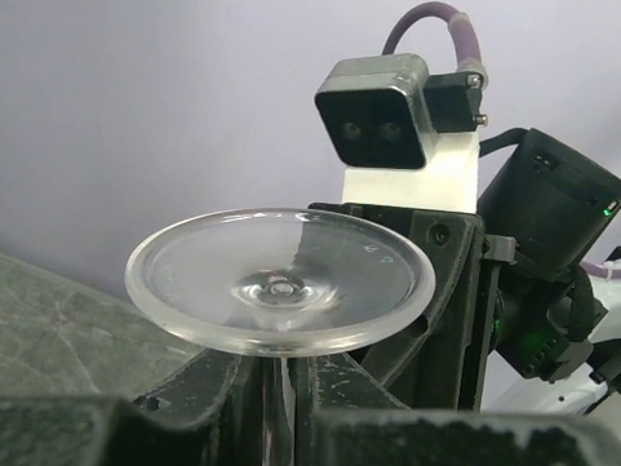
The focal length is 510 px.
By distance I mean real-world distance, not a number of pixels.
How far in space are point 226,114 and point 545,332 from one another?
51.6 centimetres

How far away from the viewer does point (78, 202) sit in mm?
781

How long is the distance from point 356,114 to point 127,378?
0.594 metres

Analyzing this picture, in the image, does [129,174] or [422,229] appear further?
[129,174]

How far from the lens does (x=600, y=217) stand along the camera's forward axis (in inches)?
9.06

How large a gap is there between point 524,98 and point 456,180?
20.63 inches

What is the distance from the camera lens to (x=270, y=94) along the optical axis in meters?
0.662

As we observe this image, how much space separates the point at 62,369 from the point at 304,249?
630mm

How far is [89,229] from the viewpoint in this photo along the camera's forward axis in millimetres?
799

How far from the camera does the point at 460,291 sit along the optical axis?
0.585 ft

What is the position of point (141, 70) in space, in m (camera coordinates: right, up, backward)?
(-0.224, 0.215, -0.675)

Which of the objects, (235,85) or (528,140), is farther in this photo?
(235,85)

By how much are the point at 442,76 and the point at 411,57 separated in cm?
1.5

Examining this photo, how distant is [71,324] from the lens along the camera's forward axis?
0.720m

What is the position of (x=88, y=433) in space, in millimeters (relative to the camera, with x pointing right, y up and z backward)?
(-14, -13, -32)

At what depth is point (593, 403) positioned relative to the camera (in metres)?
0.481

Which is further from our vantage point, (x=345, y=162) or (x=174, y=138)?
(x=174, y=138)

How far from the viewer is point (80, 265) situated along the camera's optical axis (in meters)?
0.833

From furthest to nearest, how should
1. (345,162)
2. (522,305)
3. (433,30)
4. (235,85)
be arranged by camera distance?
(235,85)
(433,30)
(522,305)
(345,162)

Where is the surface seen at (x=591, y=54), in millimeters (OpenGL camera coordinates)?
(344, 218, -623)

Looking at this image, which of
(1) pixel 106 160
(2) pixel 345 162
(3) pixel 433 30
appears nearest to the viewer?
(2) pixel 345 162

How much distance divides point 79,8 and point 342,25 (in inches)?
13.37

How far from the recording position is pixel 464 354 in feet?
0.621
